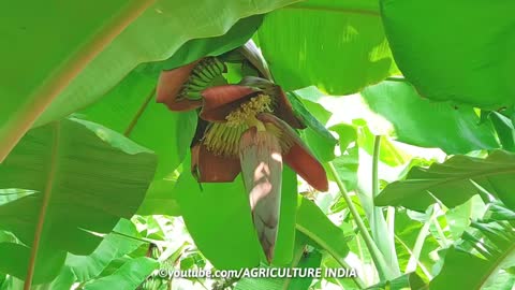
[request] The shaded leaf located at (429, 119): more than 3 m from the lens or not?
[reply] Yes.
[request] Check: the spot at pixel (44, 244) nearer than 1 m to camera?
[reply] No.
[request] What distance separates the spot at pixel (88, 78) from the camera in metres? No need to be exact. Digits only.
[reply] 1.9
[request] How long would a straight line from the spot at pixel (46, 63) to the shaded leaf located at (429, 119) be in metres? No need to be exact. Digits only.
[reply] 2.1
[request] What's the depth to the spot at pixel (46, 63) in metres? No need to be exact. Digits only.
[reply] 1.9
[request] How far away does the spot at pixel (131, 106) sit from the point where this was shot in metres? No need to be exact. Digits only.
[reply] 3.3
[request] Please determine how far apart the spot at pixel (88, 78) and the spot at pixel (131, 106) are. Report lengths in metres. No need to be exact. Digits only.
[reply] 1.3
